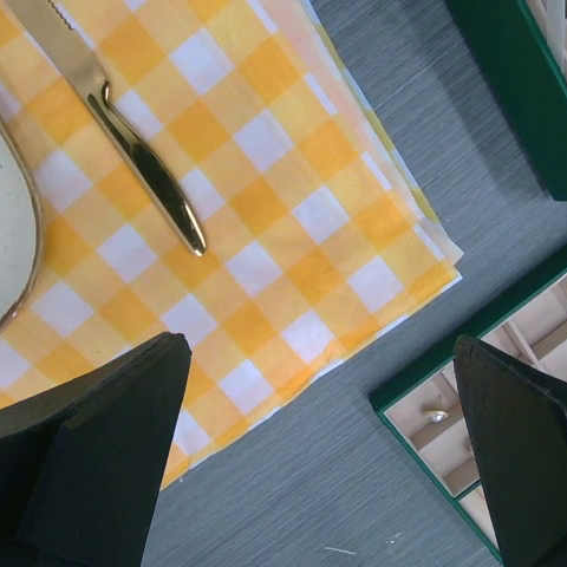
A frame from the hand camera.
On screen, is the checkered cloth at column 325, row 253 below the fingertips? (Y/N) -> N
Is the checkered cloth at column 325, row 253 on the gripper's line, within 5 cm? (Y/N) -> N
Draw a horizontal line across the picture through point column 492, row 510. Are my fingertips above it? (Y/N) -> Y
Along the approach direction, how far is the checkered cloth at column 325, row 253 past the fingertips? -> 10.8 cm
